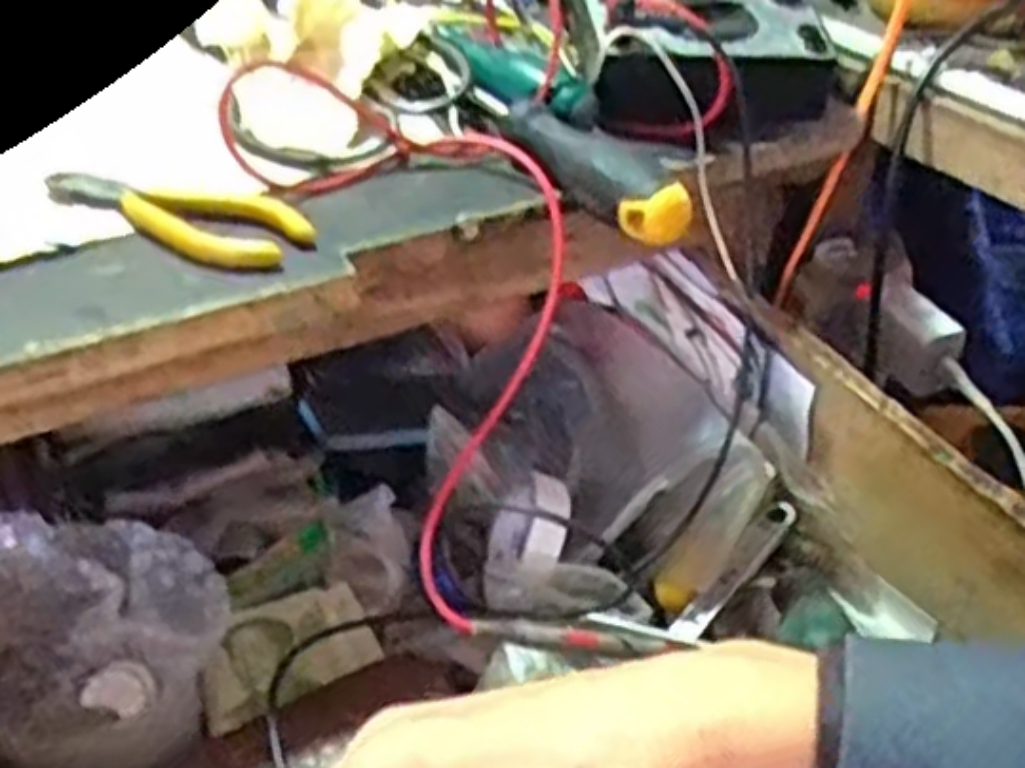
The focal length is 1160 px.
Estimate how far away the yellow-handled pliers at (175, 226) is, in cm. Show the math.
Edges: (48, 193), (315, 227)
Physical size across the view ≈ 9.9 cm
Size in the image = √((315 − 48)² + (227 − 193)²) = 269 px
Depth = focal length × physical size ÷ size in the image = 1160 × 9.9 ÷ 269 = 42.7 cm
